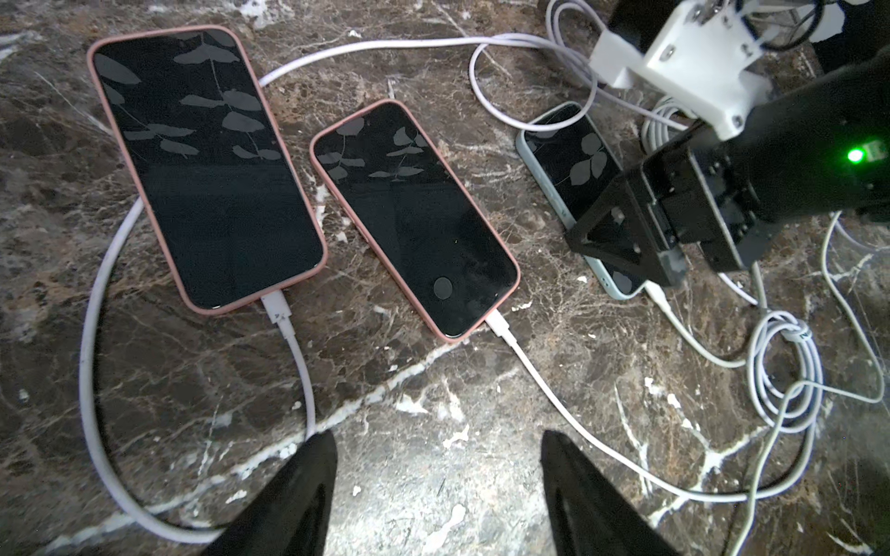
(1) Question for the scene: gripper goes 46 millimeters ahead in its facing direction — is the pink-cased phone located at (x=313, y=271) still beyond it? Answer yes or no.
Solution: yes
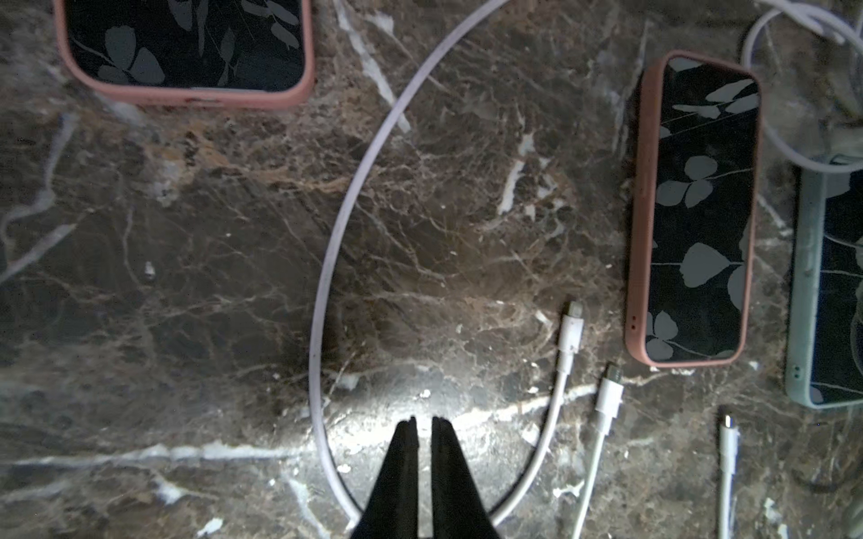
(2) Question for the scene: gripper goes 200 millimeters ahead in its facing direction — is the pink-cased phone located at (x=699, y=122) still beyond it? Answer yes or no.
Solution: no
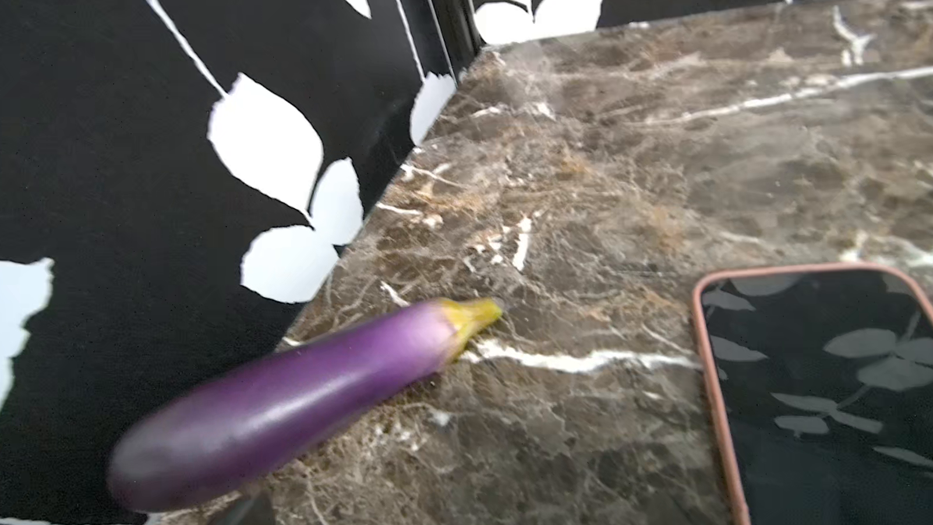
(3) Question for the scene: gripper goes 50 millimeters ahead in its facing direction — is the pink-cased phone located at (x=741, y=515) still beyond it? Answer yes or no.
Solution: no
